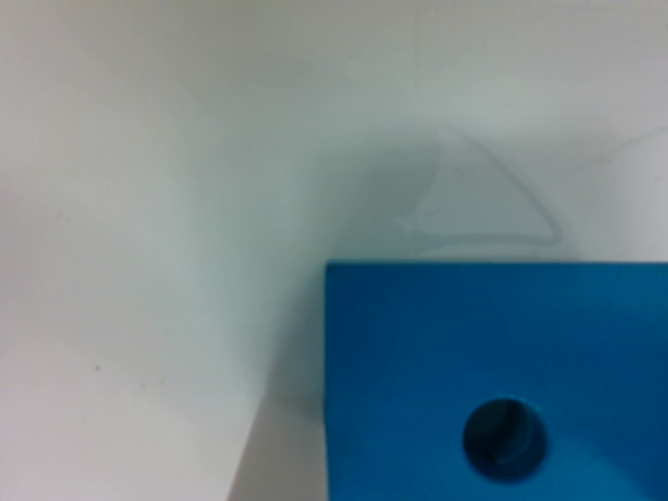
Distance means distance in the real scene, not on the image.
### Straight-line distance, the spot at (512, 416) to the spot at (314, 316)?
about 1.9in

### What's the distance from my viewpoint to the spot at (362, 88)?
about 5.9in

### Please compute the straight-line distance between the spot at (573, 199) and the spot at (172, 216).
about 3.8in

### So is the spot at (172, 216) further from the camera than 4in, would you say? Write 1 for yes and 0 for no.
1

### does the spot at (573, 199) exceed 3in in distance from the camera
Write 1 for yes and 0 for no.
1

### Quick one: depth of the spot at (314, 316)?
about 5.9in

### Depth reading at the spot at (512, 416)?
about 5.4in

### Measure the straight-line distance from the spot at (218, 67) to the spot at (362, 88).
about 1.3in

